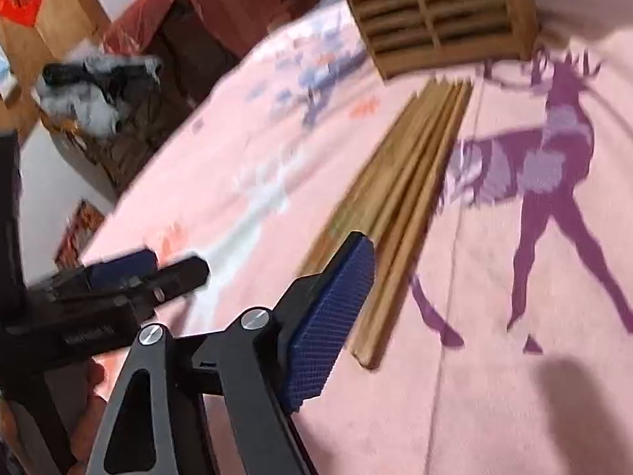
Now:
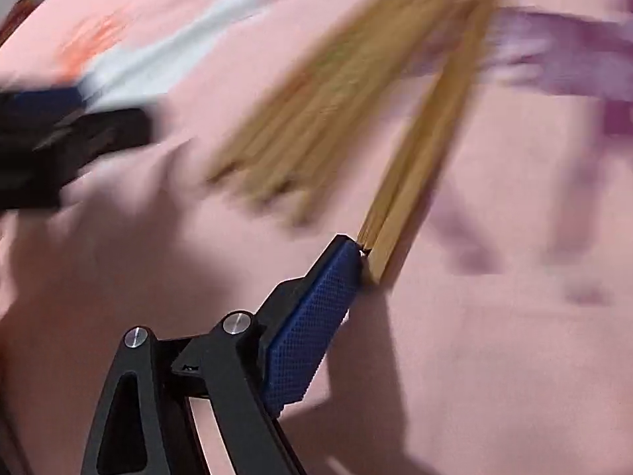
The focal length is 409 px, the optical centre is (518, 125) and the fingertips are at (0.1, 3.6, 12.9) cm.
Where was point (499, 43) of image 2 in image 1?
[447, 179]
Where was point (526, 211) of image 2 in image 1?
[478, 296]
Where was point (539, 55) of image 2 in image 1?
[477, 177]
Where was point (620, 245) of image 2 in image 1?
[559, 305]
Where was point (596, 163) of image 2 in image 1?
[529, 247]
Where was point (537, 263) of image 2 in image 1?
[491, 332]
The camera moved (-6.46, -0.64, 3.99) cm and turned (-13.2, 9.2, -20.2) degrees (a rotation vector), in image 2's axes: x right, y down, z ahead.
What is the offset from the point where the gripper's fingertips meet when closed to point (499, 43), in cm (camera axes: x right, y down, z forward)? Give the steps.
Match in image 1: (447, 179)
Lens distortion: small
With the camera's turn undone = (447, 179) rotated by (13.2, -9.2, 20.2) degrees = (379, 45)
Shift in x = 379 - 499 = -120 px
Pixels from centre = 379 - 518 = -139 px
Depth = (focal length × move right - pixels from centre × move ahead) / shift = (409 × (-6.46) - (-139) × 3.99) / (-120) = (-2642.14 - (-554.61)) / (-120) = -2087.53 / (-120) = 17.4 cm
Right of the camera = (x - centre x) × depth / focal length = (499 - 518) × 17.4 / 409 = -0.8 cm
Down from the camera = (y - centre y) × depth / focal length = (43 - 125) × 17.4 / 409 = -3.5 cm
From the fingertips = (right, down, depth) - fingertips = (-0.8, -3.5, 17.4) - (0.1, 3.6, 12.9) = (-0.9, -7.1, 4.5) cm
Between the fingers? no
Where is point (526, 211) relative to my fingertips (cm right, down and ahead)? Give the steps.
Match in image 1: (478, 296)
Lens distortion: small
With the camera's turn undone = (478, 296) rotated by (13.2, -9.2, 20.2) degrees = (376, 165)
Shift in x = 376 - 526 = -150 px
Pixels from centre = 376 - 518 = -142 px
Depth = (focal length × move right - pixels from centre × move ahead) / shift = (409 × (-6.46) - (-142) × 3.99) / (-150) = (-2642.14 - (-566.58)) / (-150) = -2075.56 / (-150) = 13.8 cm
Right of the camera = (x - centre x) × depth / focal length = (526 - 518) × 13.8 / 409 = 0.3 cm
Down from the camera = (y - centre y) × depth / focal length = (211 - 125) × 13.8 / 409 = 2.9 cm
From the fingertips = (right, down, depth) - fingertips = (0.3, 2.9, 13.8) - (0.1, 3.6, 12.9) = (0.2, -0.7, 0.9) cm
Between the fingers? maybe
